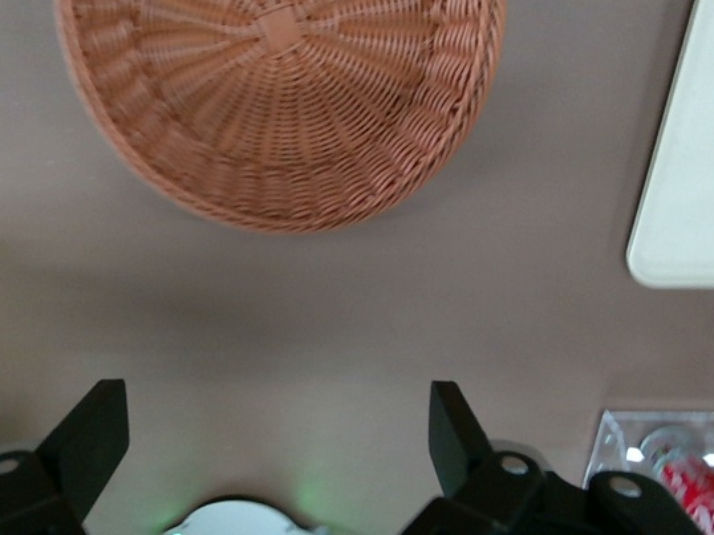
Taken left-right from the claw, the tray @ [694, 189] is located 32.5 cm right.
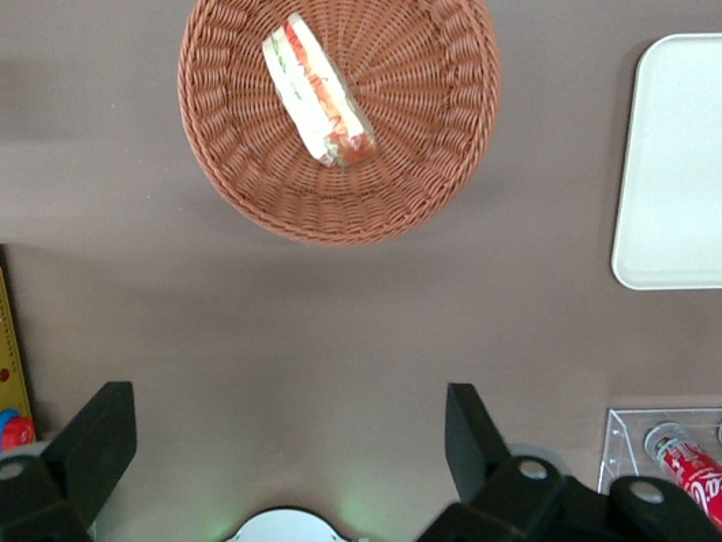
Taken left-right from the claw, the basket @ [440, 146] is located 11.9 cm right.
